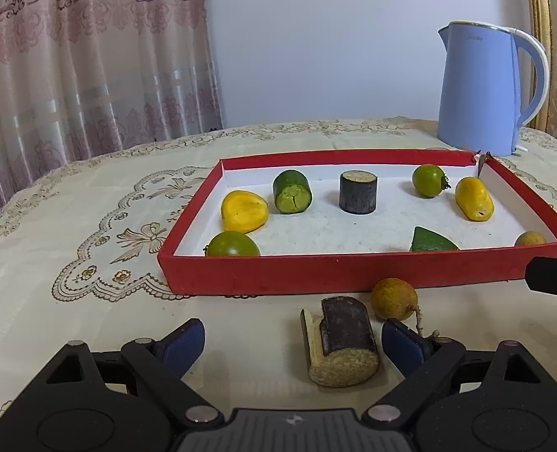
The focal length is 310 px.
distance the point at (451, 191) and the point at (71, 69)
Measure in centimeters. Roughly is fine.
104 cm.
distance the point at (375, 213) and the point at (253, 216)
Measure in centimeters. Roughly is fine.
11 cm.
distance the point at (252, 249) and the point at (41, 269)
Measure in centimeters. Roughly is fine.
24 cm.
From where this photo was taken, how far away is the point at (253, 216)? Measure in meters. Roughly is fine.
0.26 m.
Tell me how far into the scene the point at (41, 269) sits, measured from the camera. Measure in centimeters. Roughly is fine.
25 cm.
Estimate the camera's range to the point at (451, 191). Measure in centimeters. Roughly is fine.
30 cm.
